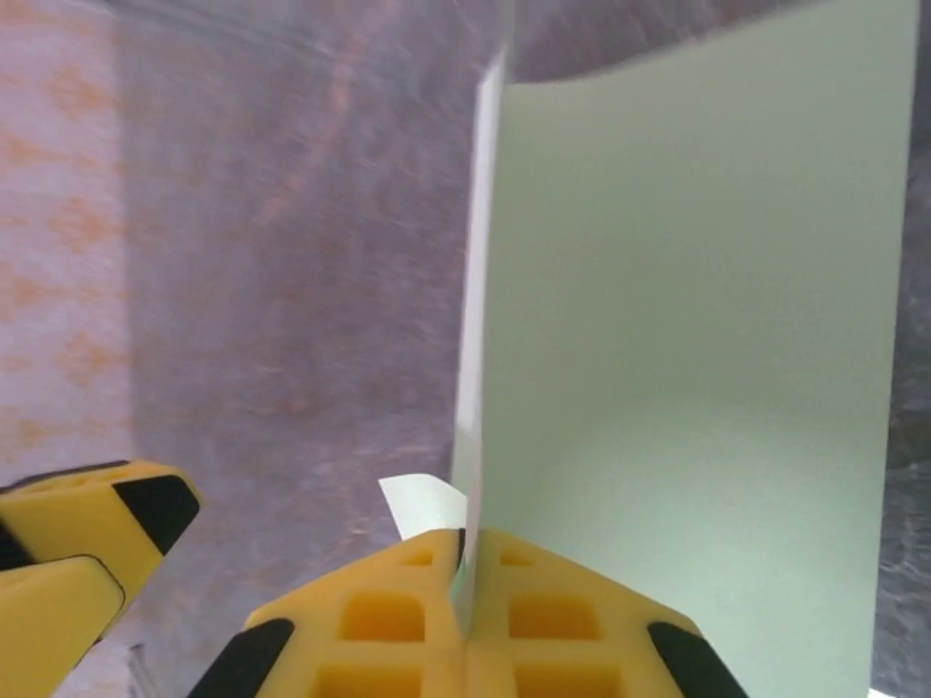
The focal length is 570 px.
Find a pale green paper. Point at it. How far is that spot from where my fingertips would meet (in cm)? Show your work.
Where the fingertips would meet: pixel (473, 558), depth ≈ 9.3 cm
Pale green paper: pixel (696, 218), depth ≈ 11.9 cm
Ahead = object depth - fingertip depth = 11.9 - 9.3 = 2.6 cm
Right of the fingertips ≈ 4.7 cm
Down from the fingertips ≈ -6.2 cm
Distance = √(ahead² + right² + down²) = √(2.6² + 4.7² + (-6.2)²) = 8.2 cm
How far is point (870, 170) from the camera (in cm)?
9.7
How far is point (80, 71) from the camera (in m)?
0.606
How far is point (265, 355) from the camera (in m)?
0.301
